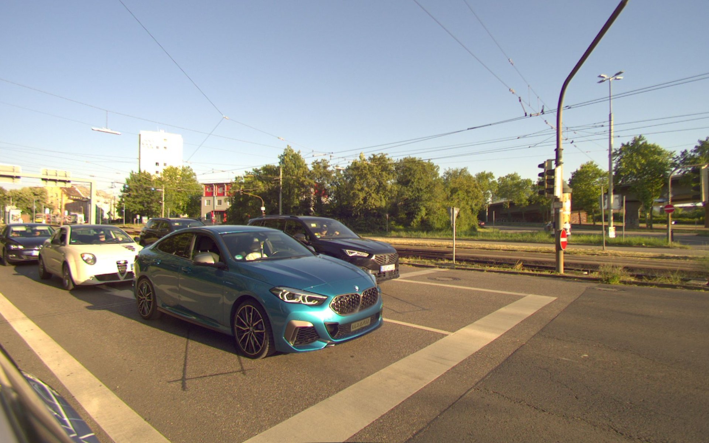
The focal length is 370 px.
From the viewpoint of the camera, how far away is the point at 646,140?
60356mm

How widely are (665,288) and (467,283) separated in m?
4.43

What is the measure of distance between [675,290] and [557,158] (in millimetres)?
4362

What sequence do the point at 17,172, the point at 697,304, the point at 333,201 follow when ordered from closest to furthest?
the point at 697,304
the point at 17,172
the point at 333,201

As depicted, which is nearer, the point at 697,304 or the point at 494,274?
the point at 697,304

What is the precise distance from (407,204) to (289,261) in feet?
159

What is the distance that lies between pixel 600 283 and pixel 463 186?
184 ft

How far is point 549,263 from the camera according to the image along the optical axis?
1503 cm

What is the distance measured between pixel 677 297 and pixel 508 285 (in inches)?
122

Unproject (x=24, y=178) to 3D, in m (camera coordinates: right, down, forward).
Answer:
(-32.93, -4.17, 37.46)

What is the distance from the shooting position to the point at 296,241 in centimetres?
570

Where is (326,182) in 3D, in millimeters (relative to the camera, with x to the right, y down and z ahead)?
(-3651, -6157, 61335)

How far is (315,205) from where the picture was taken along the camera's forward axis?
2419 inches

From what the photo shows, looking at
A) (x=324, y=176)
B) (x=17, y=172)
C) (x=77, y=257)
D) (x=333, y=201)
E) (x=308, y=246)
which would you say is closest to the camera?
(x=308, y=246)

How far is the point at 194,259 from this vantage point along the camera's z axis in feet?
14.8

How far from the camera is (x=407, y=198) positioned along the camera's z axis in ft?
167

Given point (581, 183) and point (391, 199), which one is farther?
point (581, 183)

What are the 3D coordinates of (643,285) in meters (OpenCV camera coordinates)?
(7.25, 1.55, 9.08)

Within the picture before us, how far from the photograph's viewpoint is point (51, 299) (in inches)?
283

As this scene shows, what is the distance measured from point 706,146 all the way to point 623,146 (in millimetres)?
10379

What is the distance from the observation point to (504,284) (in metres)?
9.01

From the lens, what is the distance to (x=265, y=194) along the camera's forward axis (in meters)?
67.0

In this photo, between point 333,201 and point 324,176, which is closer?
point 333,201
